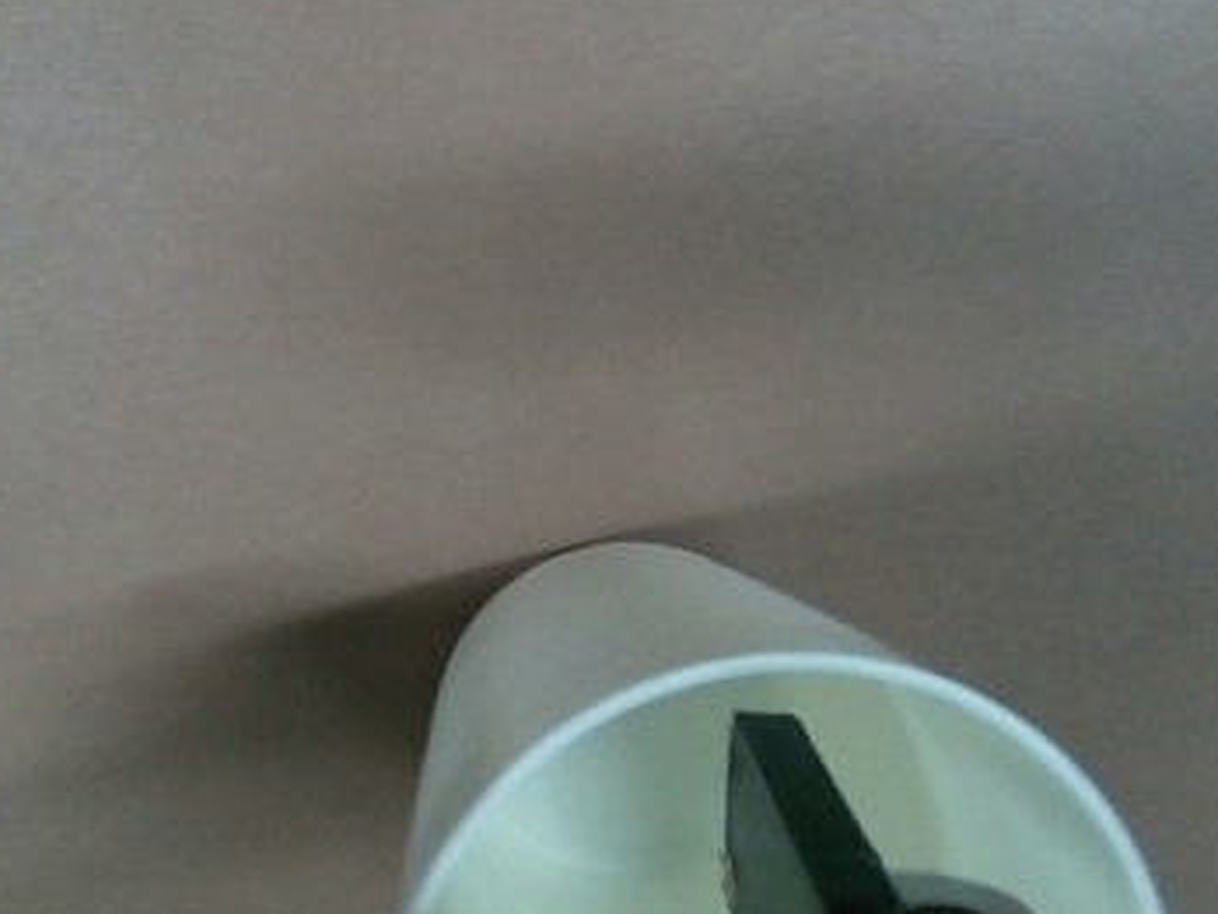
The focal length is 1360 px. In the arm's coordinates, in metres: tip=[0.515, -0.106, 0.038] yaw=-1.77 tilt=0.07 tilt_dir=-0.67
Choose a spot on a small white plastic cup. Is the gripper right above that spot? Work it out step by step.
Small white plastic cup: pixel (589, 891)
Where the gripper would land: (338, 669)
Offset right in the picture ≈ 0.039 m
Offset up in the picture ≈ -0.035 m
Picture right, in the arm's axes = (cos(yaw), sin(yaw)) = (cos(-1.77), sin(-1.77)) = (-0.198, -0.980)
Picture up, in the arm's axes = (-sin(yaw), cos(yaw)) = (0.980, -0.198)
Move = offset right × picture right + offset up × picture up = 0.039 × (-0.198, -0.980) + (-0.035) × (0.980, -0.198) = (-0.042, -0.031) m
New position = tip + move = (0.515, -0.106) + (-0.042, -0.031) = (0.473, -0.137) m
Length of the move = √((-0.042)² + (-0.031)²) = 0.052 m
Lined up (within 0.02 m)? 0.052 ≥ 0.02, so no
